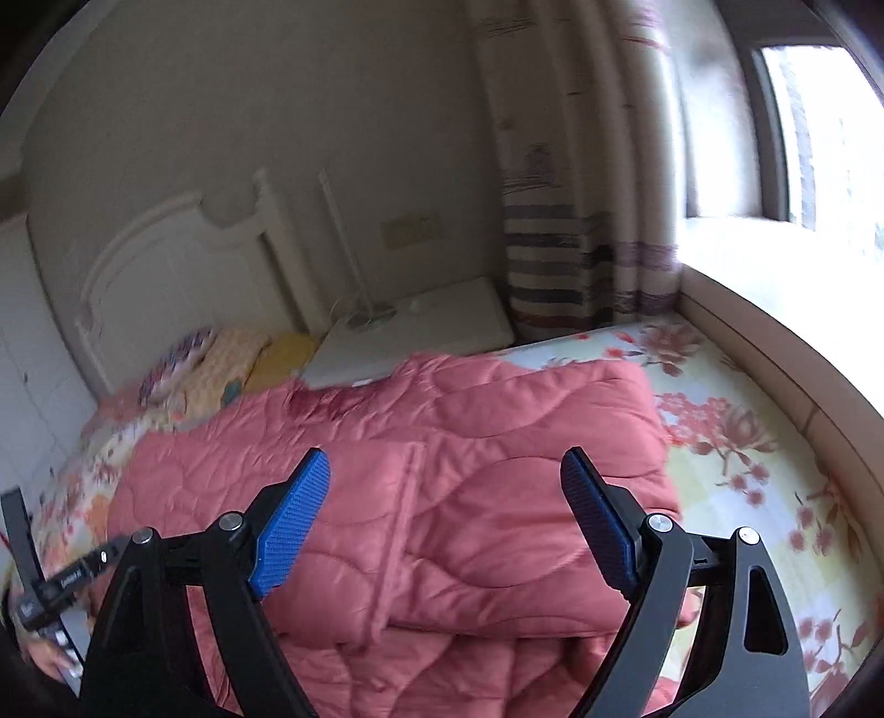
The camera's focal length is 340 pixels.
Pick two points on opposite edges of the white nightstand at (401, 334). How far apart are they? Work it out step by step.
True size ≈ 53.2 cm
Opposite edges: (312, 357), (503, 309)
Size in pixels = √((503 − 312)² + (357 − 309)²) = 197 px
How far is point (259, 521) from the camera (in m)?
0.071
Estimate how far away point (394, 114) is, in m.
0.794
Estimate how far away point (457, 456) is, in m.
0.215
